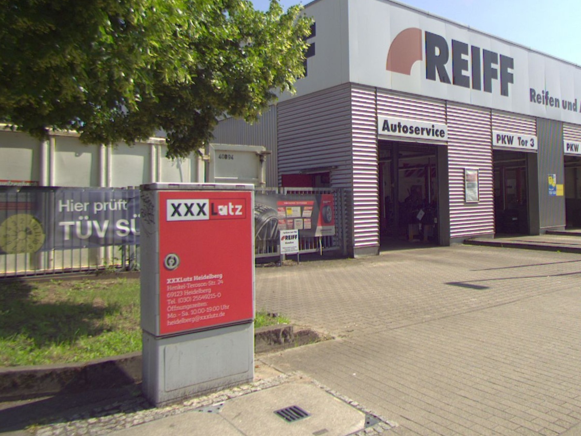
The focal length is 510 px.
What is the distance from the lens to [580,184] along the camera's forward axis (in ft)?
87.6

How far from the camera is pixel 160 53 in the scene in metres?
4.23

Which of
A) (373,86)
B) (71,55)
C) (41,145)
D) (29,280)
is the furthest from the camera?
(373,86)

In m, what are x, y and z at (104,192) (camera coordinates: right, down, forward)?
(-3.30, -0.45, 9.47)

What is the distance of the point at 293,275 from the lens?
9.66m

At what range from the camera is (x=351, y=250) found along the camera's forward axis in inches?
507

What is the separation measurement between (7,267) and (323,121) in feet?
26.0

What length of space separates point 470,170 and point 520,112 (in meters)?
3.75

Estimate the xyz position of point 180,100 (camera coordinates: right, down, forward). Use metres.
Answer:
(-1.39, -1.45, 6.61)

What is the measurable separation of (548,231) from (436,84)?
26.1 ft

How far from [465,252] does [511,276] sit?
413cm

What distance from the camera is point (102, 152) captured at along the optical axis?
9.81 meters

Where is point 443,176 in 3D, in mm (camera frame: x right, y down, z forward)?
(4669, -1223, 15108)

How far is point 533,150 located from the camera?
18.1m

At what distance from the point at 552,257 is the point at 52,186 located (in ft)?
34.7

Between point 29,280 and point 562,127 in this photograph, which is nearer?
point 29,280

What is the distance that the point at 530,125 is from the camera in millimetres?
17649

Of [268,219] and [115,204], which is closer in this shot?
[115,204]

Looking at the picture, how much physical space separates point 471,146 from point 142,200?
10358mm

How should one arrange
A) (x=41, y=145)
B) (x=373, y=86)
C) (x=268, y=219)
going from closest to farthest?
(x=41, y=145) → (x=268, y=219) → (x=373, y=86)

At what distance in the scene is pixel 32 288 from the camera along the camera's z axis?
7945mm

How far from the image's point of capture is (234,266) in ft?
36.0

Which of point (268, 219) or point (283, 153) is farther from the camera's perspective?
point (283, 153)
